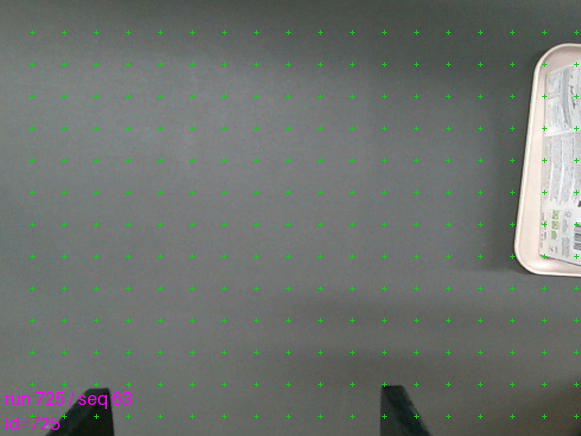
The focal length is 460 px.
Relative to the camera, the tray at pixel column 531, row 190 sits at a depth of 22 in.
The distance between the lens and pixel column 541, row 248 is 22 in.
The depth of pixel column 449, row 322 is 22 in.
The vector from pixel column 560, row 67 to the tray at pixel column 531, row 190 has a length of 6 in.
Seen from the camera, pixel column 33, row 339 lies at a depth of 22 in.
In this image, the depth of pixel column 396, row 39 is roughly 22 in.
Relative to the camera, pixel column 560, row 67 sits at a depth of 22 in.
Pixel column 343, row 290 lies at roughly 22 in from the camera.
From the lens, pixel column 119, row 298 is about 22 in away.
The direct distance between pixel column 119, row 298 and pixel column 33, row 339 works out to 5 in.
